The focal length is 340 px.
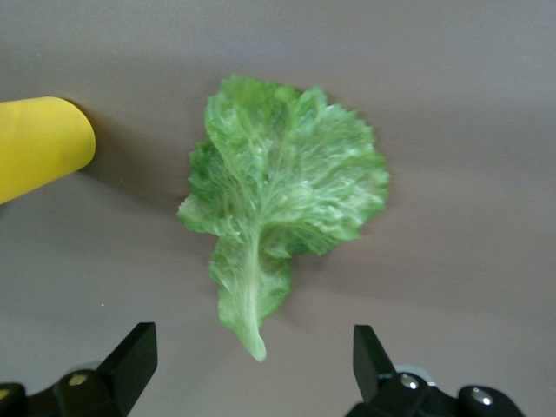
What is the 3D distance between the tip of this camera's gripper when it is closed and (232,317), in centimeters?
5.9

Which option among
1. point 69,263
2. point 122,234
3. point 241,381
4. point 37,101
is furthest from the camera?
point 241,381

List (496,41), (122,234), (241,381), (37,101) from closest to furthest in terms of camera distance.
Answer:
(496,41) < (37,101) < (122,234) < (241,381)

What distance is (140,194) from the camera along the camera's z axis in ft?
0.76

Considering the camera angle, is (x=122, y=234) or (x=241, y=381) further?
(x=241, y=381)

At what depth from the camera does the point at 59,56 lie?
199 millimetres

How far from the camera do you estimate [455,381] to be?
254mm

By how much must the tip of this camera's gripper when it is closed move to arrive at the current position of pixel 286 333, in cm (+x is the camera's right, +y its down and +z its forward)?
(1.6, 3.7, 9.9)

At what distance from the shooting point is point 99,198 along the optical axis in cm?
23.9

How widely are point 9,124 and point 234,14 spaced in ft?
0.42

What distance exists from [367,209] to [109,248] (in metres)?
0.20

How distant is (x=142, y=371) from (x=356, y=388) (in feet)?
0.66

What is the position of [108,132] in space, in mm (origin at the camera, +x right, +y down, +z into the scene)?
(-111, -50, 215)

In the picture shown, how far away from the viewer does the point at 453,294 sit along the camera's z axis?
222 millimetres

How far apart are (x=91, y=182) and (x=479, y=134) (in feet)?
0.81

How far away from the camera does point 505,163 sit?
181 mm

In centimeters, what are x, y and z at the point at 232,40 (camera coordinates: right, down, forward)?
(-2.6, -9.1, 17.9)

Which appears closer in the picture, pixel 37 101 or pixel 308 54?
pixel 308 54

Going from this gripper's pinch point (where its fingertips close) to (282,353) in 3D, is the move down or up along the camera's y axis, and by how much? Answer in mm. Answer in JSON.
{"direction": "down", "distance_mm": 57}

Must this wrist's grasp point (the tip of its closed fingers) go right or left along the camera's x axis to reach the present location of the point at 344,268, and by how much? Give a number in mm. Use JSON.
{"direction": "right", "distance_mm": 54}

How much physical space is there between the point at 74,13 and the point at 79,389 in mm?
194

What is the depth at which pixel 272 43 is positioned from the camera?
17.6 centimetres

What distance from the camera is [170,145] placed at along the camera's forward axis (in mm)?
211

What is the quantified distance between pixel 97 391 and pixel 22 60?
0.21 m

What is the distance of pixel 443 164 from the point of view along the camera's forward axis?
18.7 cm

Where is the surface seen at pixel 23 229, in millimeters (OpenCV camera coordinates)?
(-204, 16, 265)

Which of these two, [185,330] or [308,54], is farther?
[185,330]
